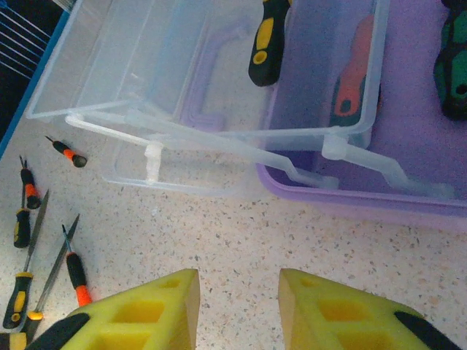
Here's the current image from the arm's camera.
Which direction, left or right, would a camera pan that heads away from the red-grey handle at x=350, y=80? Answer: left
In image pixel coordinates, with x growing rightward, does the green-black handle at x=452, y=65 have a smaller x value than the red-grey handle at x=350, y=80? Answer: no
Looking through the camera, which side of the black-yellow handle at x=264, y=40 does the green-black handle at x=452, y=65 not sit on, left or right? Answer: left
